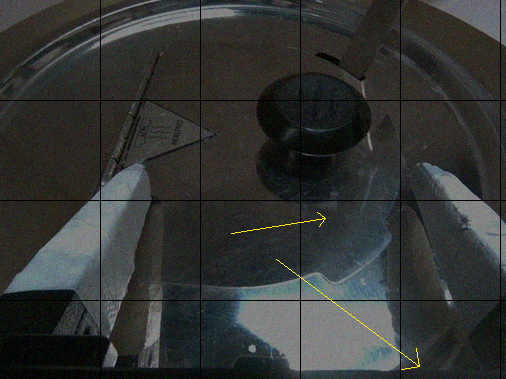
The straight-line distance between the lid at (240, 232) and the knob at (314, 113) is 5.2 cm.
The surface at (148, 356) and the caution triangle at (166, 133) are 9.1 cm apart.
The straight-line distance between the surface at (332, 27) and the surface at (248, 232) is 14.2 cm.
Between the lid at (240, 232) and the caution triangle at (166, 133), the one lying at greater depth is the caution triangle.
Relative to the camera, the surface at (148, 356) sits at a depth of 10.5 cm.
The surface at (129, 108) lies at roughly 16.3 cm from the camera.
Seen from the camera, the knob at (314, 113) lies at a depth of 12.8 cm.
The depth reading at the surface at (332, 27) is 20.0 cm.
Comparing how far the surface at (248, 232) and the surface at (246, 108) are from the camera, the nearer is the surface at (248, 232).
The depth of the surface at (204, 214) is 13.0 cm.
